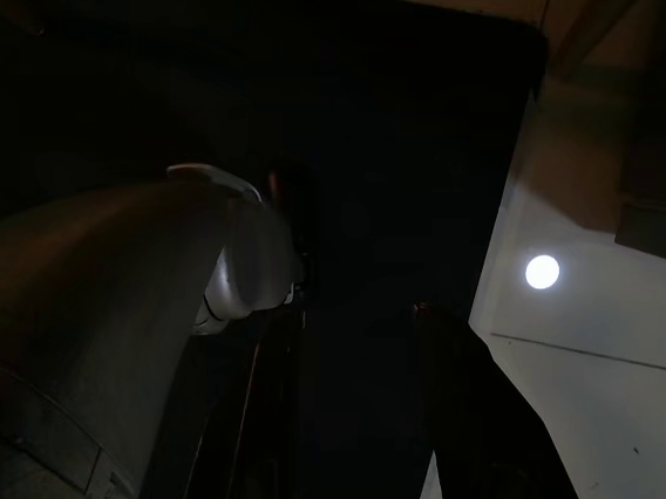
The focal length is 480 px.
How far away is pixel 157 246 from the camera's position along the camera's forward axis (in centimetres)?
16.6

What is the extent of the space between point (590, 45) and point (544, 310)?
0.32 m

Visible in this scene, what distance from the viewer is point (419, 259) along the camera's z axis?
2.036 feet

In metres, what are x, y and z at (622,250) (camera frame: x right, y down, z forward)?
(0.373, 0.000, 0.621)

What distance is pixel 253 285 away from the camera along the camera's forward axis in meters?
0.30

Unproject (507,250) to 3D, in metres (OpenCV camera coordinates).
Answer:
(0.223, 0.000, 0.615)

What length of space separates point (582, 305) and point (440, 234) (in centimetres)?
21.0

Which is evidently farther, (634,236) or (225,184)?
(634,236)

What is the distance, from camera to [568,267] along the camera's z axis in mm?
618

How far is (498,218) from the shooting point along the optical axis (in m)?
0.61

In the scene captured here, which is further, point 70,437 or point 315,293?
point 315,293

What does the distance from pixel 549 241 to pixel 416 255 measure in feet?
0.55

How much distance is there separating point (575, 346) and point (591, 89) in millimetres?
329

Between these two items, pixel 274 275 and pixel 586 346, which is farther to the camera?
pixel 586 346

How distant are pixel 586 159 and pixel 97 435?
0.64 metres

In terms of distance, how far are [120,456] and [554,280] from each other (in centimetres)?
60.6

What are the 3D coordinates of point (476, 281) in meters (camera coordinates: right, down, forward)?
(0.187, 0.042, 0.628)

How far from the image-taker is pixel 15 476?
0.10 m

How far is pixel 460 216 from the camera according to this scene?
60.8 centimetres

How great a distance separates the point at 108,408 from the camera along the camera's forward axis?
124mm

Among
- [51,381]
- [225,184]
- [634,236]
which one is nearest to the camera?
[51,381]

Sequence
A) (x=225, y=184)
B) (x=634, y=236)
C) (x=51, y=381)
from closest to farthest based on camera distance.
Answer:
(x=51, y=381) → (x=225, y=184) → (x=634, y=236)

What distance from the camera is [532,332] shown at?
2.081ft
